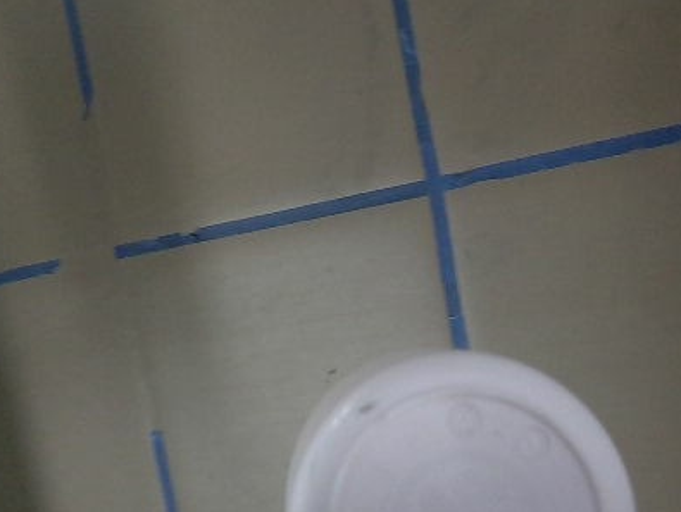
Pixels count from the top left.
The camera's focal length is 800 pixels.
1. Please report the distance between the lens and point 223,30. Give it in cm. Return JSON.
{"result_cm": 55.4}
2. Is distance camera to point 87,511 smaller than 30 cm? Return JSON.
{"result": false}
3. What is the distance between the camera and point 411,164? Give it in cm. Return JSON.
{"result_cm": 51.2}
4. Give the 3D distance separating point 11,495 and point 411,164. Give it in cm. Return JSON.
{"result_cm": 43.9}
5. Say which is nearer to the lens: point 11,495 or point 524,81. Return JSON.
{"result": "point 524,81"}
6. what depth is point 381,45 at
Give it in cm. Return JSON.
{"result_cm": 51.2}
